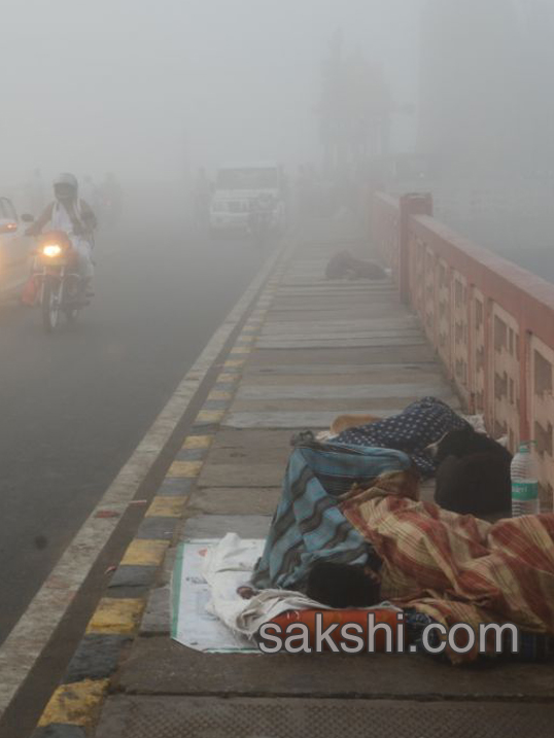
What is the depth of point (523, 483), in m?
5.797
